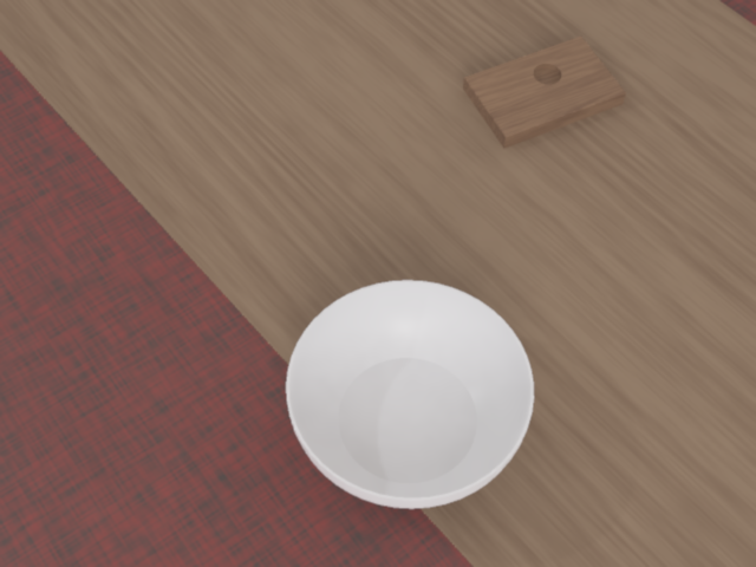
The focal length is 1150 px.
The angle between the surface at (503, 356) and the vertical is 25 deg.
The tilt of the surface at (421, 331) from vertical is 47 deg.
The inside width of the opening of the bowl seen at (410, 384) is 11.1 centimetres.
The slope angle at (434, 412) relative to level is 0 deg.
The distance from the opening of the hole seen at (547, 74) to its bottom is 0.4 centimetres.
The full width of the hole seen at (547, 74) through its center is 1.7 centimetres.
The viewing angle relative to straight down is 33 deg.
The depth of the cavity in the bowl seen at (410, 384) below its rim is 3.5 centimetres.
